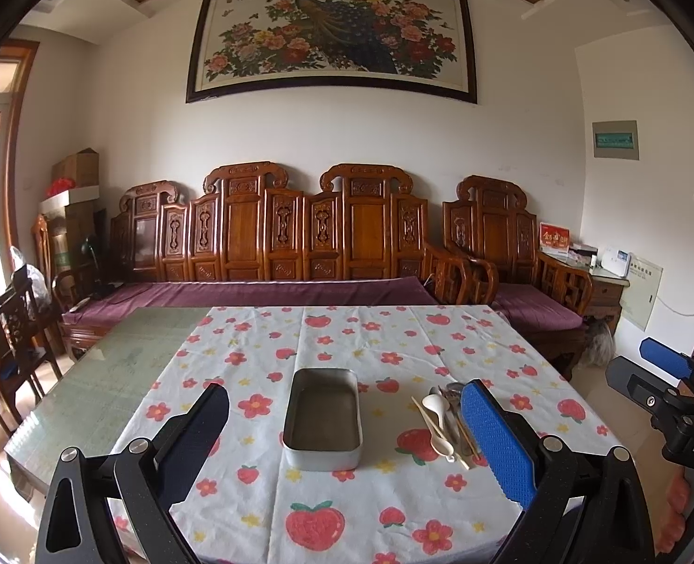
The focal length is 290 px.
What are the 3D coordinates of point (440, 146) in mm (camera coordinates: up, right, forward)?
(824, 557, 1530)

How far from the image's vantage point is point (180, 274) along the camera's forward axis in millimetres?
1546

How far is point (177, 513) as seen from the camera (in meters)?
0.256

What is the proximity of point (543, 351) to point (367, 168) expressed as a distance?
1.332 metres

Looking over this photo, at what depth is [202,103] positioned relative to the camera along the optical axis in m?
1.374

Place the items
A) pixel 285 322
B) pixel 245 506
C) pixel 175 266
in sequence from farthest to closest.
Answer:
1. pixel 175 266
2. pixel 285 322
3. pixel 245 506

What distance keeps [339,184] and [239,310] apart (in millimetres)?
959

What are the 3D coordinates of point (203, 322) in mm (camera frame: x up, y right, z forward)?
(-124, -455, 827)

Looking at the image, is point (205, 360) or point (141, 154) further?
point (141, 154)

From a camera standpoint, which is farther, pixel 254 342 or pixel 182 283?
pixel 182 283

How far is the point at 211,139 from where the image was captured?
145.7 centimetres

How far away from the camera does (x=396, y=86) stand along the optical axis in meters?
1.395

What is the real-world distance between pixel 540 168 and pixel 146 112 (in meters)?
2.709

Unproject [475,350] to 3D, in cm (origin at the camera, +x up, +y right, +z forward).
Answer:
(-18.2, 34.8, 70.8)

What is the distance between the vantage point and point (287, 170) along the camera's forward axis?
1551 millimetres

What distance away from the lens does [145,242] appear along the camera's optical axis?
1525 millimetres

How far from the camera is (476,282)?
120.7cm

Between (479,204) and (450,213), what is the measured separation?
0.205 m

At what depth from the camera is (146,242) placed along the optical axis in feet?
5.004

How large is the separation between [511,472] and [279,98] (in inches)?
71.70

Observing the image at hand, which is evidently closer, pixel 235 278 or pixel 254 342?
pixel 254 342

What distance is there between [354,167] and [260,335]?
1.131 metres

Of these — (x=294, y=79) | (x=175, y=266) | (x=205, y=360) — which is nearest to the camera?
(x=205, y=360)
